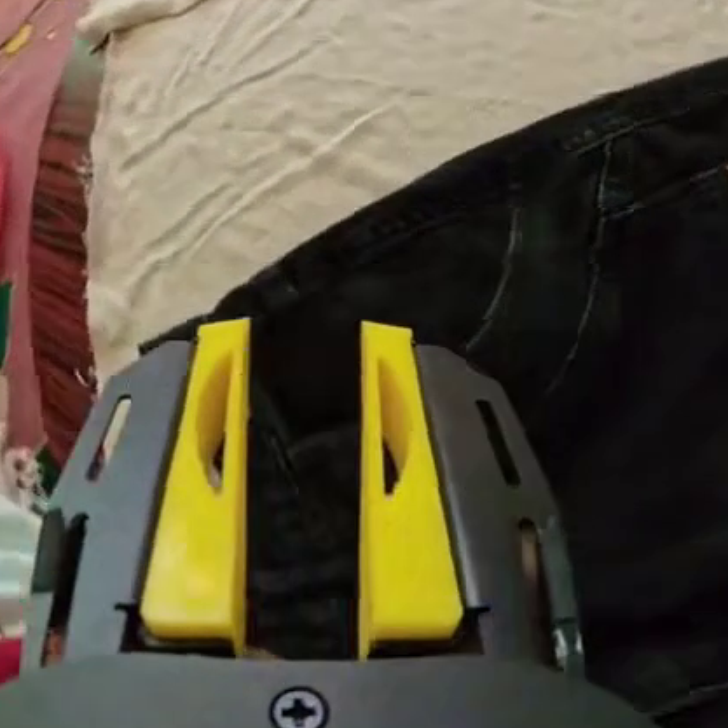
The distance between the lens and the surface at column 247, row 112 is 12.3 in.
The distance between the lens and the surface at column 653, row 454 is 8.7 in.
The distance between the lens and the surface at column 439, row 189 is 10.0 in.
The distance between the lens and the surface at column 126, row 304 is 12.2 in.
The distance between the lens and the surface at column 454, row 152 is 10.9 in.
